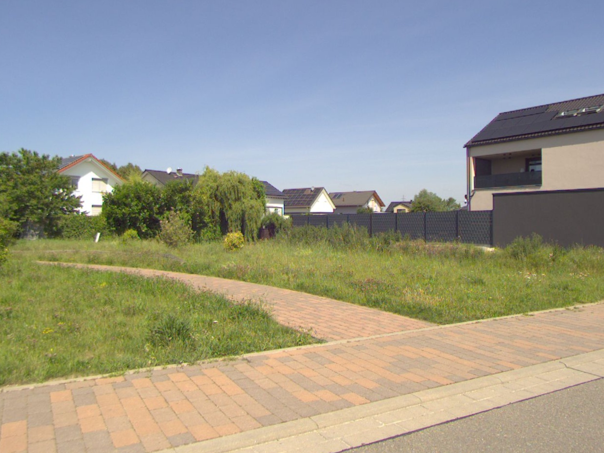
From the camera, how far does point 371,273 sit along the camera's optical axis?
11.0 metres

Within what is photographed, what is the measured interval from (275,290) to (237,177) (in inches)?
1380

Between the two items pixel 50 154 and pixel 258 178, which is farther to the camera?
pixel 258 178

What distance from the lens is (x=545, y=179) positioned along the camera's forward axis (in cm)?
2986

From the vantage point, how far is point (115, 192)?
3633cm

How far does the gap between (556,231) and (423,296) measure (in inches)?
900

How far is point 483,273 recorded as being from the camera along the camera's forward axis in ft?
36.0

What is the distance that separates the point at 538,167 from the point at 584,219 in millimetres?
5243

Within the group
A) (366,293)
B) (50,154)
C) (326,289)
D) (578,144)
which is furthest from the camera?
(50,154)

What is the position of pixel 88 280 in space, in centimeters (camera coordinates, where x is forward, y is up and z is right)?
(1021, -112, -463)

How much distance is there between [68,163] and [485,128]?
38725mm

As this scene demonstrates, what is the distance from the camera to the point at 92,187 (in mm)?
50332

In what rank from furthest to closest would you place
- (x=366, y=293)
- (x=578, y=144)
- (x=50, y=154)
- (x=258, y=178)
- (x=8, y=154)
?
(x=258, y=178)
(x=50, y=154)
(x=8, y=154)
(x=578, y=144)
(x=366, y=293)

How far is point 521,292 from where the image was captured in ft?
27.5

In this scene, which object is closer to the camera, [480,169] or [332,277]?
[332,277]

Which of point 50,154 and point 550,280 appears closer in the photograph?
point 550,280

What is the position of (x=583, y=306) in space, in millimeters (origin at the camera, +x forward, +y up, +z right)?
(7756, -1213, 4432)

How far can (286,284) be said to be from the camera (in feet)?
32.7

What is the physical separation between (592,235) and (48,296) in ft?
86.5

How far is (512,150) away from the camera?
109 ft

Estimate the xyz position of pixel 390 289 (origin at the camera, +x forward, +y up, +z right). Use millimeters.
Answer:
(8864, -1108, 1611)

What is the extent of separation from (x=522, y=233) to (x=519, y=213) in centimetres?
210

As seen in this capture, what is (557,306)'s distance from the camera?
7.74m
